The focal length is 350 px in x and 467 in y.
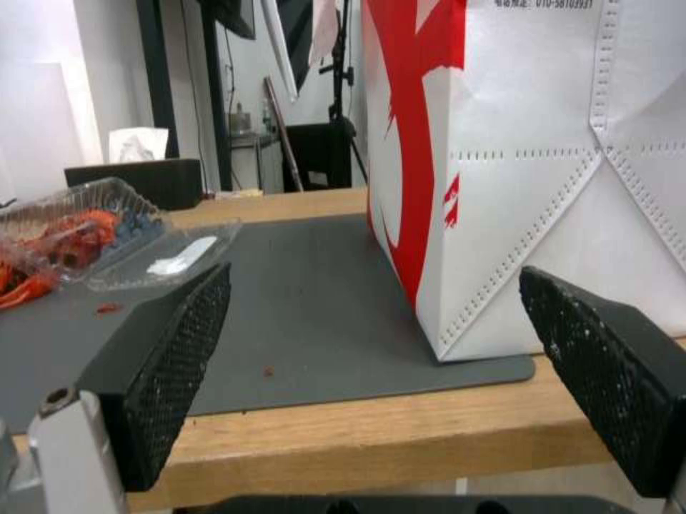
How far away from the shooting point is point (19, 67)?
69.6 centimetres

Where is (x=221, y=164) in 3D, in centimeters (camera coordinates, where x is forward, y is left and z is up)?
(144.3, 51.4, 28.8)

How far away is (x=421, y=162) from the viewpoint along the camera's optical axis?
228 millimetres

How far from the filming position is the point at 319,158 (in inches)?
107.80

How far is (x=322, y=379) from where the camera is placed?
0.760 feet

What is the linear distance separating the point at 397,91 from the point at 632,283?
0.599 ft

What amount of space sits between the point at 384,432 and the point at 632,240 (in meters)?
0.18

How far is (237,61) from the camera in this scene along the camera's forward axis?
258.7cm

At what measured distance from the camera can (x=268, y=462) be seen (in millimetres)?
186

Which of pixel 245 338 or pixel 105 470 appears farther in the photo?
pixel 245 338

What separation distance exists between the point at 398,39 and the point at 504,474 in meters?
0.22

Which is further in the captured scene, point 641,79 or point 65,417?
point 641,79

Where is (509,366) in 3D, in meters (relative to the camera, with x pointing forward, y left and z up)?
(0.221, -0.105, -0.053)

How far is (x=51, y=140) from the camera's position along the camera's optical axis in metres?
0.74

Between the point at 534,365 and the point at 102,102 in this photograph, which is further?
the point at 102,102

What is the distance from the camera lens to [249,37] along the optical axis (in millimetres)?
1557

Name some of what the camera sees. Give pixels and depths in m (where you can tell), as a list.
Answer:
- takeout bag (529,143): 0.198 m
- open clear plastic container (107,215)

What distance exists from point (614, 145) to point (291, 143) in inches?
107.11
